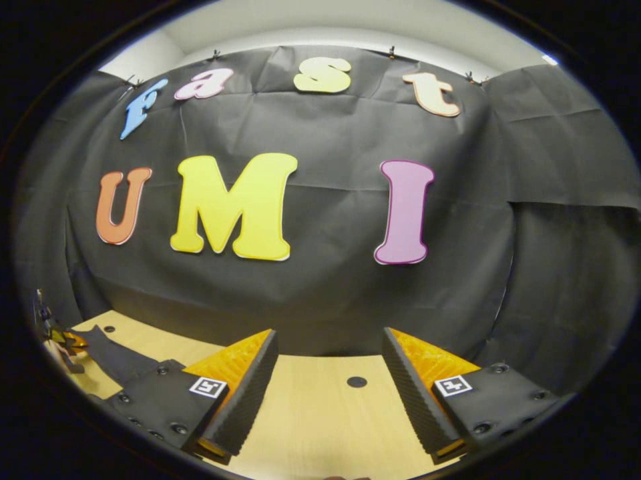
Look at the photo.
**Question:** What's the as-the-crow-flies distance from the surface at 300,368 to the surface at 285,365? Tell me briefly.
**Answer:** 0.051 m or so.

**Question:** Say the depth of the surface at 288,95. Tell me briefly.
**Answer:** About 0.547 m from the camera.

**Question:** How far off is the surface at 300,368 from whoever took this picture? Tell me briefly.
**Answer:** It's about 0.543 m away.

